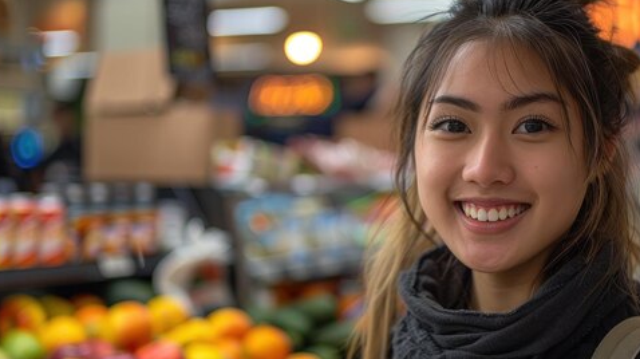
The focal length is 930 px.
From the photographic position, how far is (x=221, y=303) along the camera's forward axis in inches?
163

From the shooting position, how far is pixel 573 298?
1.41 metres

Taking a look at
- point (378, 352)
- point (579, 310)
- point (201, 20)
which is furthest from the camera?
point (201, 20)

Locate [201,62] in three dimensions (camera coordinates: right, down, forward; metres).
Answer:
(-0.54, -0.53, 4.23)

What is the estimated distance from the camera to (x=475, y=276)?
167 centimetres

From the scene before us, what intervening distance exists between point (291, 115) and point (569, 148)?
593 inches

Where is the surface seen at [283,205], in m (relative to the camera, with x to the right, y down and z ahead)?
(-0.20, 0.14, 5.07)

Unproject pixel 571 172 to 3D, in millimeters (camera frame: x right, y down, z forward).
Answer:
(395, -12, 1445)

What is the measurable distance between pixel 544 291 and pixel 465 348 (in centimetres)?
15

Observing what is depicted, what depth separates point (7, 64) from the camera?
413cm

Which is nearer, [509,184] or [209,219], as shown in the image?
[509,184]

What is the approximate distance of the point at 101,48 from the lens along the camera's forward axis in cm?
484

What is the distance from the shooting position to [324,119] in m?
16.1

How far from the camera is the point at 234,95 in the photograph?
666 inches

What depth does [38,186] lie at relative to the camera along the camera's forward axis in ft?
29.9

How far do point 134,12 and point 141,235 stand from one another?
153 cm

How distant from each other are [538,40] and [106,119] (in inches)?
129

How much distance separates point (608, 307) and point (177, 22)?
3.08 m

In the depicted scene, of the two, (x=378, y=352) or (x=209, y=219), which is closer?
(x=378, y=352)

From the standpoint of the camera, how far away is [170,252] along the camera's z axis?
12.9ft

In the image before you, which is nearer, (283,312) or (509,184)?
(509,184)

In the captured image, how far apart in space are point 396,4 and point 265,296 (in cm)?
757

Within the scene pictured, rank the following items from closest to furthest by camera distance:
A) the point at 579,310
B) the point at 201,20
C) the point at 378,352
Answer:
the point at 579,310 < the point at 378,352 < the point at 201,20
